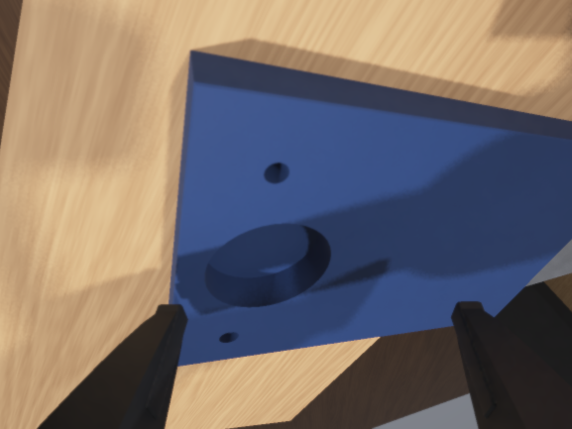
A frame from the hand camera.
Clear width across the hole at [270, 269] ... 44 millimeters
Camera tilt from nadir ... 46 deg
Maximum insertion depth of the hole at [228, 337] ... 4 millimeters
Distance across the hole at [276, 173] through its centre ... 7 millimeters
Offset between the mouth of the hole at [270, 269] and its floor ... 14 millimeters
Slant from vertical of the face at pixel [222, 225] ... 90 deg
